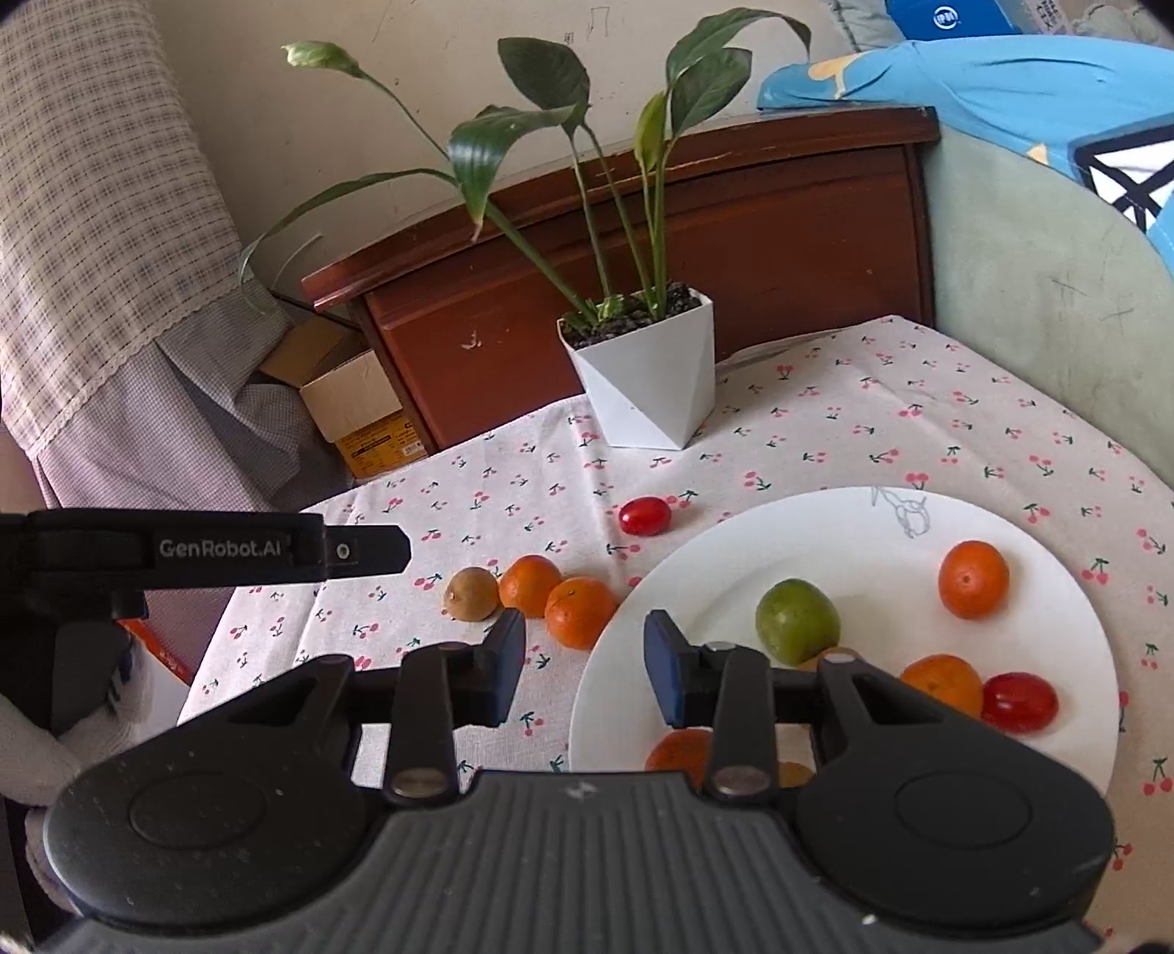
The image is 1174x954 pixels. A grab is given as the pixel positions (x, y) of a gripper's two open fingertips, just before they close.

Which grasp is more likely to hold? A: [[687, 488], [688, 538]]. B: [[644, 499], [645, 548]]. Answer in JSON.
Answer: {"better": "B", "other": "misses"}

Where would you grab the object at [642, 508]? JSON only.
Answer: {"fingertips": [[613, 534], [680, 508]]}

